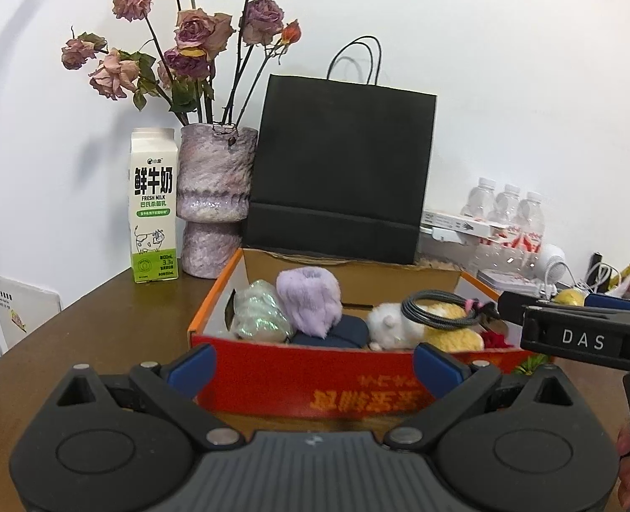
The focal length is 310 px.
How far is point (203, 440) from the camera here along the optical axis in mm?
55

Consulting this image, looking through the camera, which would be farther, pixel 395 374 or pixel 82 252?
pixel 82 252

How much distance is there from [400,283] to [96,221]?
64.1 cm

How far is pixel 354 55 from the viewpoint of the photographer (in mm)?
484

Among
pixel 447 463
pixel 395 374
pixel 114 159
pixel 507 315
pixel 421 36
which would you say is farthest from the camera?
pixel 114 159

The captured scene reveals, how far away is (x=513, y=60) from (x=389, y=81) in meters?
0.296

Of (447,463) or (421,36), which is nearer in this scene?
(447,463)

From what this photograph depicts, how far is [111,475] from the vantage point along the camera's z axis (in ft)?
0.123

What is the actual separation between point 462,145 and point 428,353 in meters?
0.527

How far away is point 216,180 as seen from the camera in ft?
1.399

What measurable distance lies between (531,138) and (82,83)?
1000 millimetres

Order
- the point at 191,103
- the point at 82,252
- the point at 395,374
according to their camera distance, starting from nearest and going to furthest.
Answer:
the point at 395,374, the point at 191,103, the point at 82,252

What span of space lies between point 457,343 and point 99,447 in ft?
0.947

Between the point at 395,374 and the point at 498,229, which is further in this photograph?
the point at 498,229

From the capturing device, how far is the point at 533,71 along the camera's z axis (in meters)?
0.460

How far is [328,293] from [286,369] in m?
0.090

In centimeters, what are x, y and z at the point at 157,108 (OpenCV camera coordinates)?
(-31.1, -29.7, 51.4)

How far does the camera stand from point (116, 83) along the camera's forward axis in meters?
0.297

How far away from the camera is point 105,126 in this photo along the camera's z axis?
52.0 cm

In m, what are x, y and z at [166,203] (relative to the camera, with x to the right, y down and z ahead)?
(-0.218, -0.079, 0.419)

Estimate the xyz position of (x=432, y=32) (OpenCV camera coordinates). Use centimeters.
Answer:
(22.7, -43.6, 46.0)

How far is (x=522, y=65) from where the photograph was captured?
0.459 m

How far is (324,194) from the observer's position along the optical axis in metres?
0.445
